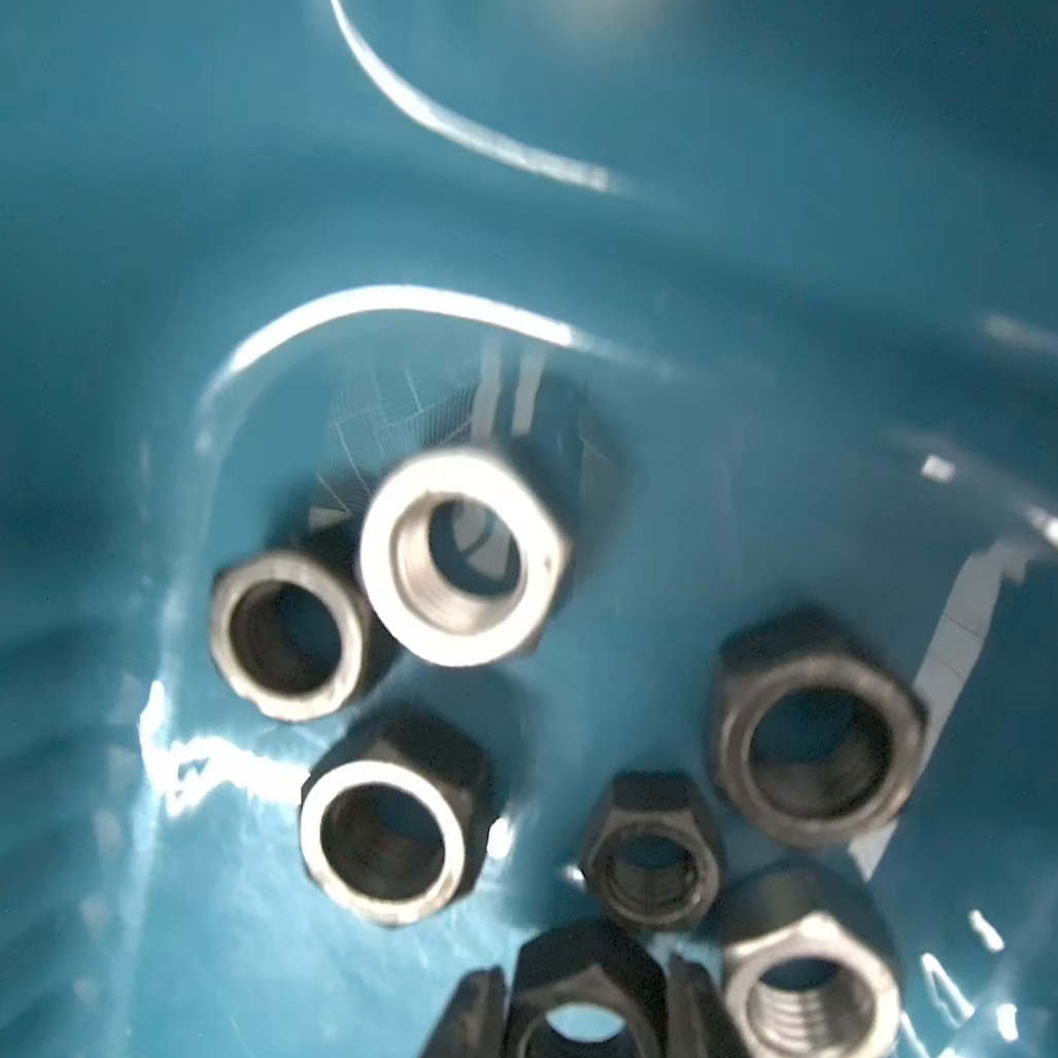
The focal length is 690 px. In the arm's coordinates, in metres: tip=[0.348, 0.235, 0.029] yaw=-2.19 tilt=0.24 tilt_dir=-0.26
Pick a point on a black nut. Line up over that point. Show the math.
Black nut: at (586, 1044)
Where the gripper would land: (605, 937)
Error right in the picture: about -0.001 m
Error up in the picture: about -0.006 m
Picture right, in the arm's axes = (cos(yaw), sin(yaw)) = (cos(-2.19), sin(-2.19)) = (-0.580, -0.814)
Picture up, in the arm's axes = (-sin(yaw), cos(yaw)) = (0.814, -0.580)
Move = error right * picture right + error up * picture up = -0.001 * (-0.580, -0.814) + (-0.006) * (0.814, -0.580) = (-0.004, 0.004) m
Target = tip + move = (0.348, 0.235) + (-0.004, 0.004) = (0.344, 0.239) m
Distance to move = sqrt((-0.004)^2 + 0.004^2) = 0.006 m
Lined up before the move (within 0.02 m)? 0.006 < 0.02, so yes
